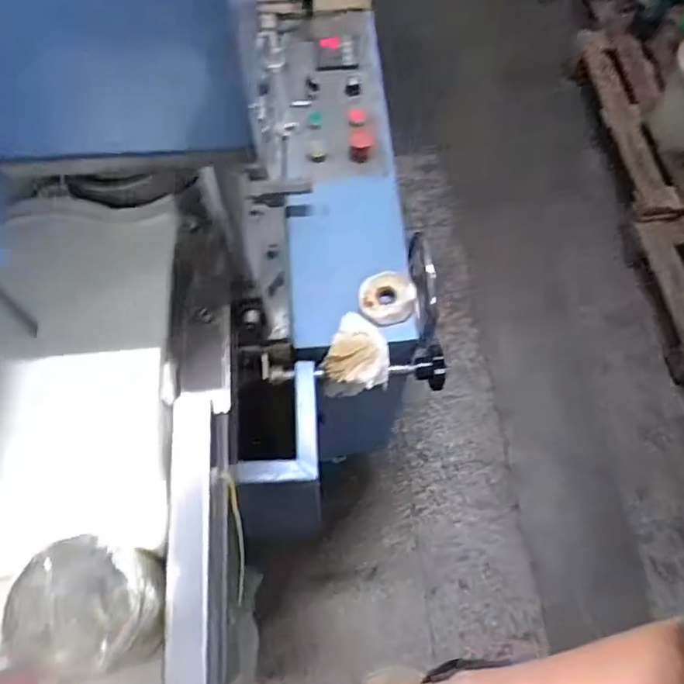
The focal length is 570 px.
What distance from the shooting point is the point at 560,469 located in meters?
1.346

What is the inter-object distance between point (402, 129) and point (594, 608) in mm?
1375

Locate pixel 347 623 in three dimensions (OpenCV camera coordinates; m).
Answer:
(0.013, 0.607, 1.236)

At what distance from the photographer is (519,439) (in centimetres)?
143.0

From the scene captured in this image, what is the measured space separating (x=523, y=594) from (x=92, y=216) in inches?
44.64

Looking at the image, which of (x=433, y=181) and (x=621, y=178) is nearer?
(x=433, y=181)

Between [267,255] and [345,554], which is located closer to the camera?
[267,255]

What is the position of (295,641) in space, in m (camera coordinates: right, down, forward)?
(-0.099, 0.634, 1.215)

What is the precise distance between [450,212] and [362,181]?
0.907 m

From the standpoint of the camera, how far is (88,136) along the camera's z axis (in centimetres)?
52.0

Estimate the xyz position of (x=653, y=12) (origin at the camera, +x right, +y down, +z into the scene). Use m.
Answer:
(1.126, -1.191, 2.076)

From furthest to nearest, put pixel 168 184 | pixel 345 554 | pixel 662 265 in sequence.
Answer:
pixel 662 265
pixel 345 554
pixel 168 184

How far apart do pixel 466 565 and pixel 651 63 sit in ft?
6.753

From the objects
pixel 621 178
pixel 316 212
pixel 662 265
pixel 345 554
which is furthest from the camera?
pixel 621 178

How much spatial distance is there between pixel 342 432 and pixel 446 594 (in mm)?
420

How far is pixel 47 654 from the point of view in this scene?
15.10 inches

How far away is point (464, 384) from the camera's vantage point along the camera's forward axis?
146.0 cm

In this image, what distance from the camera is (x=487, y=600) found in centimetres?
124.7

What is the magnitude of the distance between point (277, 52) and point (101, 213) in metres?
0.583

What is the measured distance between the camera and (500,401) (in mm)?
1487

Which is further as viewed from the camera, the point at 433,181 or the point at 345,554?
the point at 433,181

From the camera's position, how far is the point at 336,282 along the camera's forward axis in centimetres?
86.7

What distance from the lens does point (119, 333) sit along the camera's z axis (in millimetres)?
566
